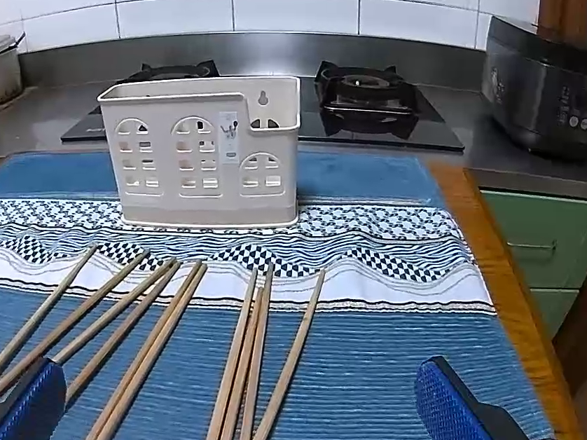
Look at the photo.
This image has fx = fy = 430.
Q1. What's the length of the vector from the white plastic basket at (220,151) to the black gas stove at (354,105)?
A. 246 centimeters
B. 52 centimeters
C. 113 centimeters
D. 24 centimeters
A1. B

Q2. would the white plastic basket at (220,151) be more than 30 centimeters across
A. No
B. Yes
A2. A

